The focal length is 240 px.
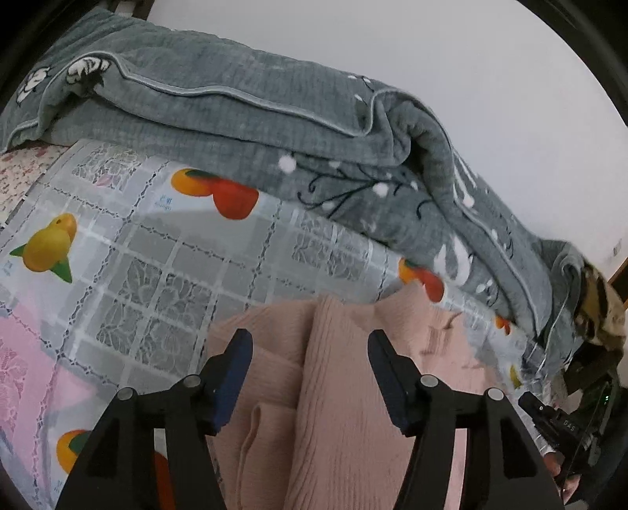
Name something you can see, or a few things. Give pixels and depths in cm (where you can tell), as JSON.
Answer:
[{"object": "pink ribbed knit garment", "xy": [338, 392]}, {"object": "fruit-print plastic sheet", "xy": [137, 283], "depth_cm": 14.3}, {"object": "flowered bedsheet", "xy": [20, 173]}, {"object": "rumpled grey quilt", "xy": [243, 118], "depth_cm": 20.6}]

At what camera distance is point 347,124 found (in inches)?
9.53

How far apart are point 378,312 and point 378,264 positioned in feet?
0.165

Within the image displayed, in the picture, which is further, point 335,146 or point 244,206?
point 335,146

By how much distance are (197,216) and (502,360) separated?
52.8 centimetres

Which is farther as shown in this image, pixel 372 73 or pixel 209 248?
pixel 372 73

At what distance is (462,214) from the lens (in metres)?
0.300

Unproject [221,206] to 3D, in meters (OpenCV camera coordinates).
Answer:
(-0.075, -0.057, 0.192)

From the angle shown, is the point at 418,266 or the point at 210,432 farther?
the point at 418,266

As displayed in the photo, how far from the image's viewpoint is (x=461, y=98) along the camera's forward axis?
42.1cm

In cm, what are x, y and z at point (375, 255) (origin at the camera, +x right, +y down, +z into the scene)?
(6.7, -1.7, 24.1)

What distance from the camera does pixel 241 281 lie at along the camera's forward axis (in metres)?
0.184

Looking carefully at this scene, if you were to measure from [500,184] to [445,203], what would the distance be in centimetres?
50.5

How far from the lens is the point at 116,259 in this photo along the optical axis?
0.459ft

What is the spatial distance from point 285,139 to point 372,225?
0.455 ft

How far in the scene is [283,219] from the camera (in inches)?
8.33

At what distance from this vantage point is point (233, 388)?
3.29 inches

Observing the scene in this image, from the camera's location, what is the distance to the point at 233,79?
0.648 feet
